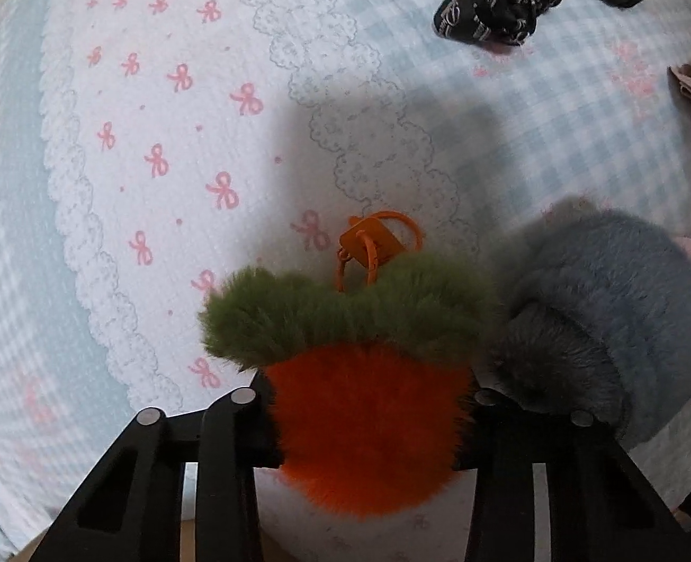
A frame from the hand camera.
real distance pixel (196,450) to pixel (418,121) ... 13.2 centimetres
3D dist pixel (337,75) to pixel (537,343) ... 12.2 centimetres
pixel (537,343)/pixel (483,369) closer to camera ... Pixel (537,343)
